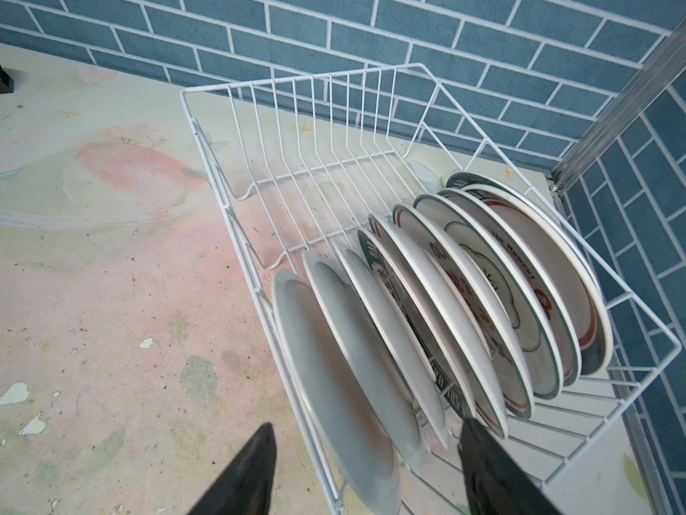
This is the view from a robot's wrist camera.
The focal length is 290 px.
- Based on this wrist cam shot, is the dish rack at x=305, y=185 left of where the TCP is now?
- yes
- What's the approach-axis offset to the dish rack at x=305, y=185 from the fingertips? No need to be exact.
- 15 in
